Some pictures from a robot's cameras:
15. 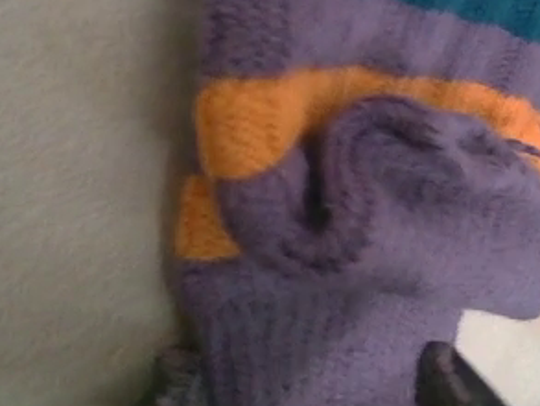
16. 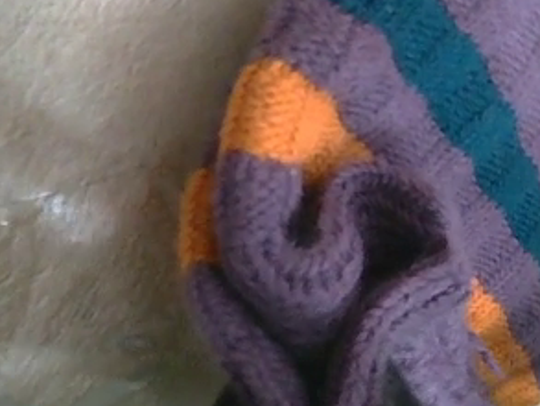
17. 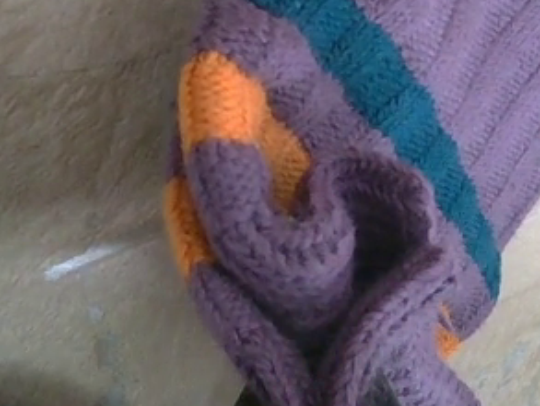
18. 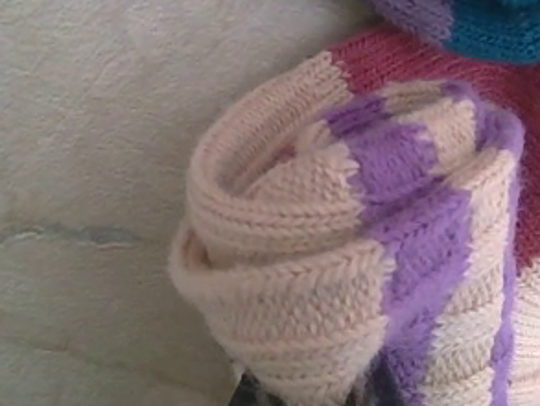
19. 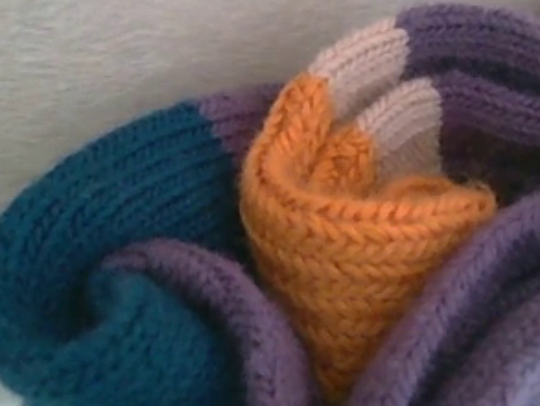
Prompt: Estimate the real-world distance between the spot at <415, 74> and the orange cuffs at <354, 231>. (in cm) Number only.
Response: 2.6

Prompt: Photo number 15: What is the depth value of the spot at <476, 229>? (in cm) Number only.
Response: 9.5

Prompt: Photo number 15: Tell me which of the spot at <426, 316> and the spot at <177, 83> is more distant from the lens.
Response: spot at <426, 316>

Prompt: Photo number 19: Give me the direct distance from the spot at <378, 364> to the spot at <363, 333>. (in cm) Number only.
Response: 0.4

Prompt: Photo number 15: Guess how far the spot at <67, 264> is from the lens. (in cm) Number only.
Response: 7.7

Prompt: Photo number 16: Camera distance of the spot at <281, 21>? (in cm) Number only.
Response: 7.7

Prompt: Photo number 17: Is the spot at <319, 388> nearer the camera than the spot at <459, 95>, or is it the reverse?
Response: spot at <319, 388>

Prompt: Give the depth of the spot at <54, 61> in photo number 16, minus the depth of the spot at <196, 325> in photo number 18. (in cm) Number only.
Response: -4.7

